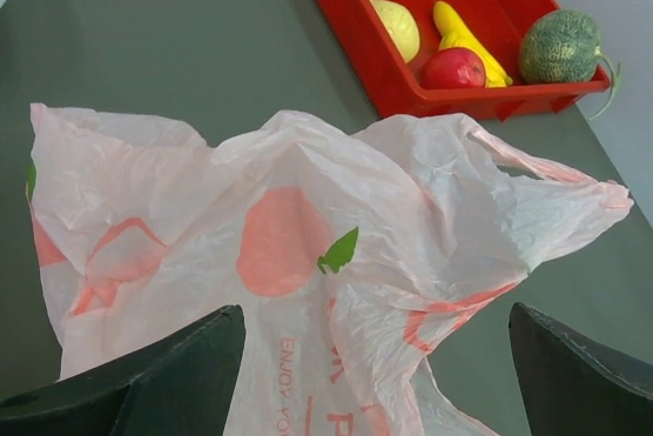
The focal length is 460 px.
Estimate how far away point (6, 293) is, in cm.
30.0
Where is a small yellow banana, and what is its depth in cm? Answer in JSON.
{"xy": [449, 20], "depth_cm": 65.8}
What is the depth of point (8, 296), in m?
0.30
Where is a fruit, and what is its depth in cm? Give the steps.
Location: (398, 22)
Edge pixels: (386, 0), (416, 53)
Apparent size = √((416 - 386)² + (53 - 0)²) = 61 px
Real size ≈ 6.8 cm
Depth = focal length · real size / apparent size = 460 · 6.8 / 61 = 51.3 cm
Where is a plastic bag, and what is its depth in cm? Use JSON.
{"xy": [161, 228], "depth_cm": 22.1}
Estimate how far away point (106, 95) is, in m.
0.39
